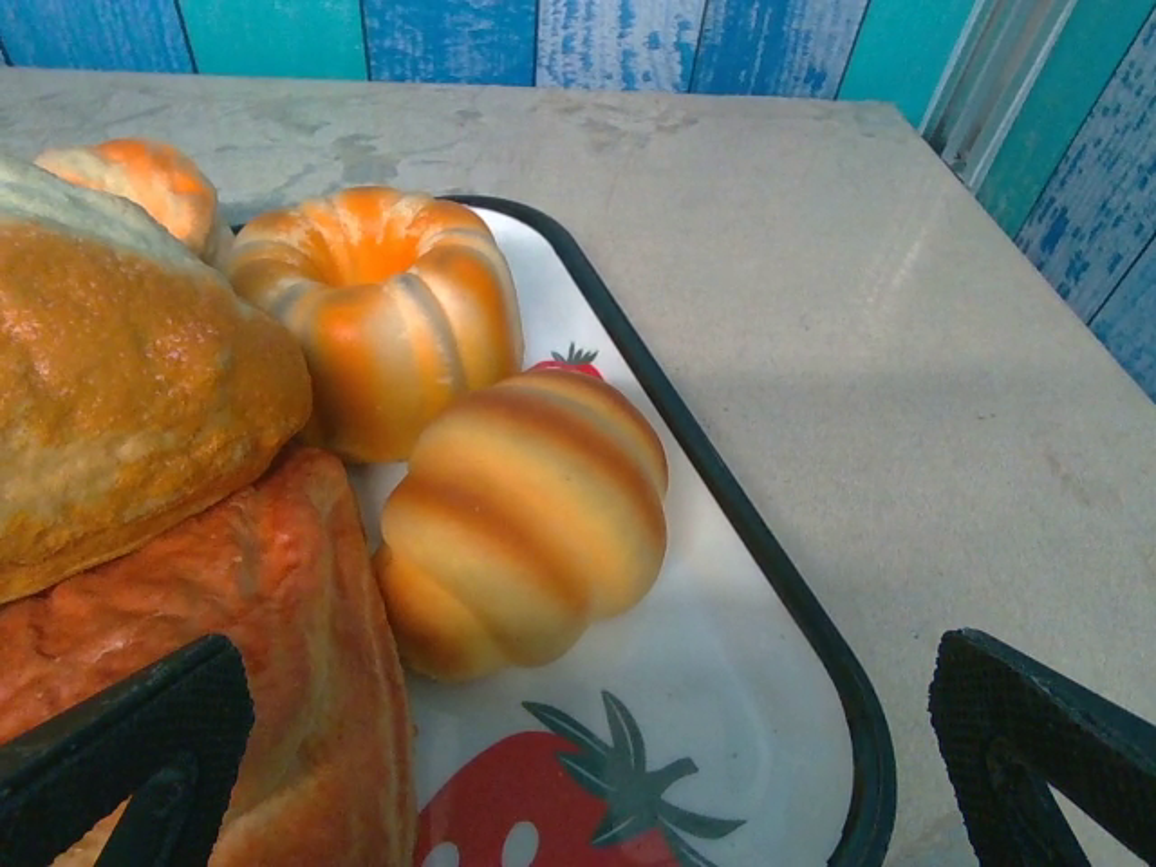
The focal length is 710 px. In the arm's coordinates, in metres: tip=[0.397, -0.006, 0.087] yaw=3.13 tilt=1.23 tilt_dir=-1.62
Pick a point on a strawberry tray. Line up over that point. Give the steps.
Strawberry tray: at (708, 730)
Spot straight below the gripper: (554, 821)
Offset right in the image ≈ 0.036 m
Offset up in the image ≈ 0.020 m
Image right, in the arm's axes = (cos(yaw), sin(yaw)) = (cos(3.13), sin(3.13)) = (-1.000, 0.012)
Image up, in the arm's axes = (-sin(yaw), cos(yaw)) = (-0.012, -1.000)
Move = offset right · image right + offset up · image up = 0.036 · (-1.000, 0.012) + 0.020 · (-0.012, -1.000) = (-0.036, -0.020) m
Target = tip + move = (0.397, -0.006) + (-0.036, -0.020) = (0.361, -0.026) m
Length of the move = √((-0.036)² + (-0.020)²) = 0.041 m
Lined up before moving (within 0.02 m)? 0.041 ≥ 0.02, so no
